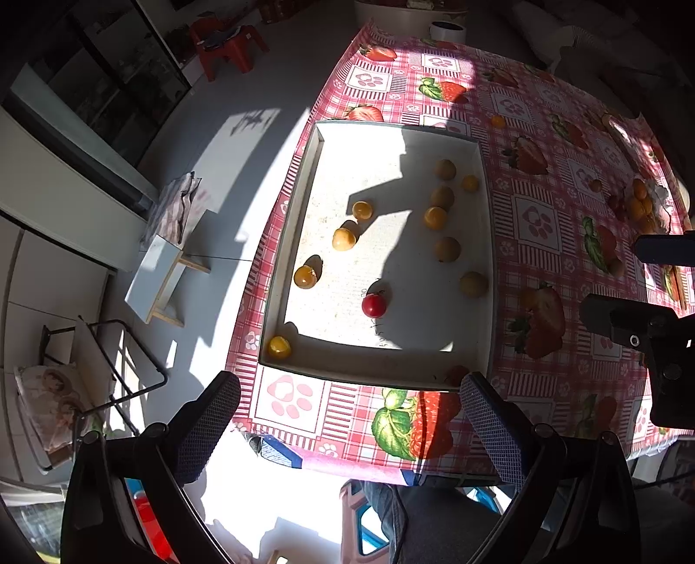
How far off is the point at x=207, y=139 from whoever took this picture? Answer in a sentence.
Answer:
Along the camera's viewing axis, the point at x=207, y=139 is 1.091 m out.
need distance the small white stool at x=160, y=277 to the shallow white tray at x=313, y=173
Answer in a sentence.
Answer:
The distance from the small white stool at x=160, y=277 to the shallow white tray at x=313, y=173 is 0.711 m.
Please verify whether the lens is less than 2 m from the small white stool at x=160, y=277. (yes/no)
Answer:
yes
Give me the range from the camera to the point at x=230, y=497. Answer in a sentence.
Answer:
The range from the camera to the point at x=230, y=497 is 0.719 m.
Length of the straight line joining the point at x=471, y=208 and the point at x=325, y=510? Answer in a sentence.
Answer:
The Euclidean distance from the point at x=471, y=208 to the point at x=325, y=510 measures 0.954 m.
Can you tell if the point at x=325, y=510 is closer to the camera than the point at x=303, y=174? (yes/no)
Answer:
no
